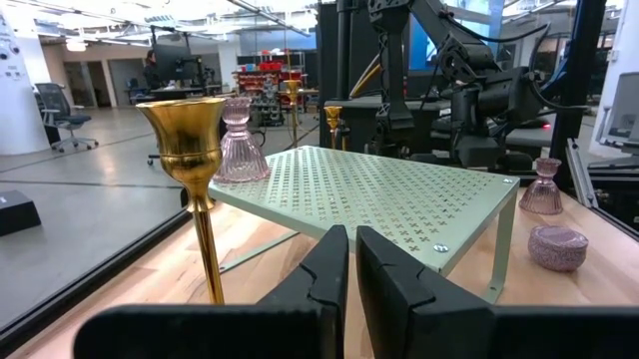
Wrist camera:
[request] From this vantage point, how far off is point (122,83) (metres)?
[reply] 4.706 metres.
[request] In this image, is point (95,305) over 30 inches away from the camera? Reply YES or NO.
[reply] NO.
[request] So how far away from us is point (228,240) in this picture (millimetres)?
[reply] 524 millimetres.
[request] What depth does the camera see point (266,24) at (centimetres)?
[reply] 433.3 centimetres.
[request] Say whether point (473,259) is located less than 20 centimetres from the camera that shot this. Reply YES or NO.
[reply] NO.
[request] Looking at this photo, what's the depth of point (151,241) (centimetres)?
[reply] 52.4 centimetres.
